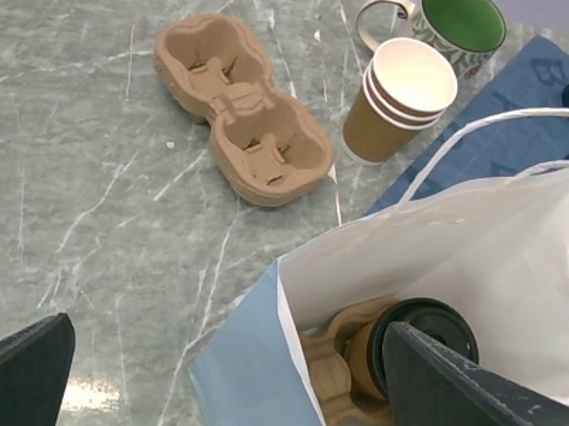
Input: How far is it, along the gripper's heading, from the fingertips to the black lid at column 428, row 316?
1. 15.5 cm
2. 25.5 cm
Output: 1. 15.5 cm
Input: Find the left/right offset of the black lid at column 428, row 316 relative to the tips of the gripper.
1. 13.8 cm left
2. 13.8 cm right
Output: 2. 13.8 cm right
